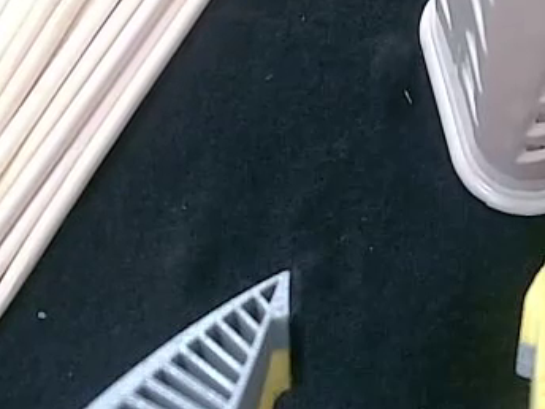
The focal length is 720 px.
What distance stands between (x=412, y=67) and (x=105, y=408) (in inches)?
5.23

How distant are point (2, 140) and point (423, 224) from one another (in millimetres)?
122

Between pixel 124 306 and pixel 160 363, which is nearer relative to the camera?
pixel 160 363

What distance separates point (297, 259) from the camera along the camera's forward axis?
0.614 ft

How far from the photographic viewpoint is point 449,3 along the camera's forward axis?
0.163 m

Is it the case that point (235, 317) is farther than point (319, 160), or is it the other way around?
point (319, 160)

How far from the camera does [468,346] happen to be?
17.2cm

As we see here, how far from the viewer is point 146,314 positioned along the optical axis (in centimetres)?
19.1

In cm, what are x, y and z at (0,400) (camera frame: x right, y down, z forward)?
(-6.9, 5.0, 19.2)

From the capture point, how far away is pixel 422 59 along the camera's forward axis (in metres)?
0.197

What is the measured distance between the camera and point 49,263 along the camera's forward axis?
201mm

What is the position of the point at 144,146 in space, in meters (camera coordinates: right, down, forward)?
(-0.036, -0.016, 0.205)

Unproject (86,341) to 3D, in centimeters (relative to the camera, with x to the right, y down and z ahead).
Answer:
(-4.8, 3.5, 19.2)

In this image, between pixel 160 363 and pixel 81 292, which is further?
pixel 81 292

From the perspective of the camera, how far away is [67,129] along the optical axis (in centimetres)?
20.9

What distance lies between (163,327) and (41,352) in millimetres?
33

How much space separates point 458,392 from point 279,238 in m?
0.059

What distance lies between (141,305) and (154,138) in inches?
1.84

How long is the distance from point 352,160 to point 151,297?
0.064m

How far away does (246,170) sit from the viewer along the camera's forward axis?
0.647ft

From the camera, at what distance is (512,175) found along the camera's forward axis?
6.69 inches
